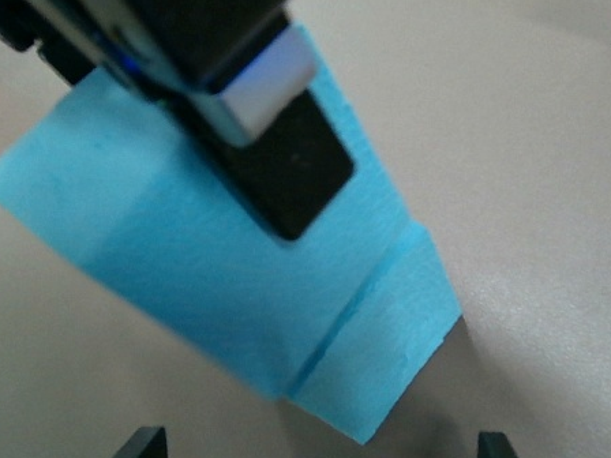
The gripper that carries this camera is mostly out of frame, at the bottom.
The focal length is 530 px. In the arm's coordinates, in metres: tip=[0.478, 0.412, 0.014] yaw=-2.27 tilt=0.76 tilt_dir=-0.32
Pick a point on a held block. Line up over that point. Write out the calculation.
Held block: at (183, 228)
Going straight down, the gripper lands at: (327, 442)
Gap right in the image: about 0.007 m, ignoring height (the point only appears left of the landing spot because of the viewpoint)
Gap up in the image: about 0.019 m
Image right, in the arm's axes = (cos(yaw), sin(yaw)) = (cos(-2.27), sin(-2.27)) = (-0.644, -0.765)
Image up, in the arm's axes = (-sin(yaw), cos(yaw)) = (0.765, -0.644)
Move = gap right * image right + gap up * image up = 0.007 * (-0.644, -0.765) + 0.019 * (0.765, -0.644) = (0.010, -0.018) m
New position = tip + move = (0.478, 0.412) + (0.010, -0.018) = (0.488, 0.394) m
Length of the move = sqrt(0.010^2 + (-0.018)^2) = 0.021 m
Lined up before the move (within 0.02 m)? 0.021 >= 0.02, so no
